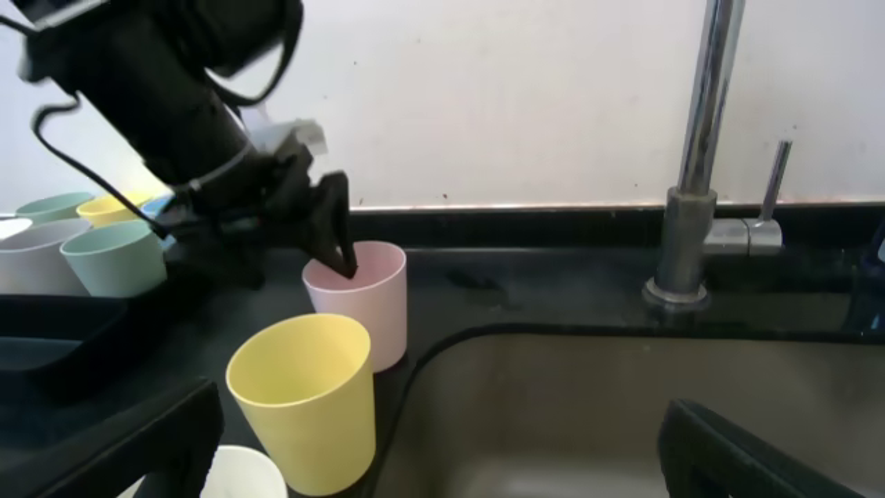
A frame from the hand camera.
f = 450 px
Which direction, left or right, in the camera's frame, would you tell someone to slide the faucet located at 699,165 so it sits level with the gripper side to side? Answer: left
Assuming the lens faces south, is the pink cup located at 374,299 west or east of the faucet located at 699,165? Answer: east
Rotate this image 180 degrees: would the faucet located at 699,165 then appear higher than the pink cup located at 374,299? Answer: no
